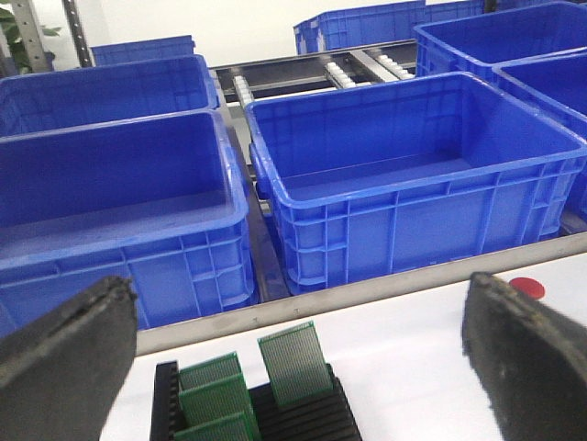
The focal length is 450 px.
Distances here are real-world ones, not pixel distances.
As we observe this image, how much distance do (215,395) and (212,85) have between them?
1.976 ft

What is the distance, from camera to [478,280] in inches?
3.71

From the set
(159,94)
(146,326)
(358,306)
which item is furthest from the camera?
(159,94)

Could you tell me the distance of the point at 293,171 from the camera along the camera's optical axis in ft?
2.774

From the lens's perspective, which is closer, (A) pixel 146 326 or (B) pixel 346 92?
(A) pixel 146 326

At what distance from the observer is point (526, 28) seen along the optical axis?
1.143m

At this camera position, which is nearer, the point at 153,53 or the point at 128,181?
the point at 128,181

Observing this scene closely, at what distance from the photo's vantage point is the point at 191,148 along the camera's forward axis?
31.12 inches

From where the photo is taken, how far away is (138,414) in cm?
50.5

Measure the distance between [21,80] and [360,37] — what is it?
1.240m

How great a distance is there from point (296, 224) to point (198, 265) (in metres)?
0.129

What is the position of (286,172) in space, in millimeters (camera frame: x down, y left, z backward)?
(-52, 14, -843)

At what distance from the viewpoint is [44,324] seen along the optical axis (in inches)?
2.93

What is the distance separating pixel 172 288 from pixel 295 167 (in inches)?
14.43

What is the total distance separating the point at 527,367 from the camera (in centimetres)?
7.8

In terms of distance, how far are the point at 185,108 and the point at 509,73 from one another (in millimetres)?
690

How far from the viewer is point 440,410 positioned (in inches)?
18.56

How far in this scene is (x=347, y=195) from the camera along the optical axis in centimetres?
53.8

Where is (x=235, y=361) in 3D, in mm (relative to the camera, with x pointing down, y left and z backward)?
(159, 58, -446)

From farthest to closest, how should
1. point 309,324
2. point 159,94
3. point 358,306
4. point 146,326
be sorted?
1. point 159,94
2. point 358,306
3. point 146,326
4. point 309,324

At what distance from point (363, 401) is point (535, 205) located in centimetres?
35.7

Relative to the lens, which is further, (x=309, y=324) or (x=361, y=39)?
(x=361, y=39)

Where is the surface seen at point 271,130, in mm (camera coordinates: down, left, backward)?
(-122, 41, -792)
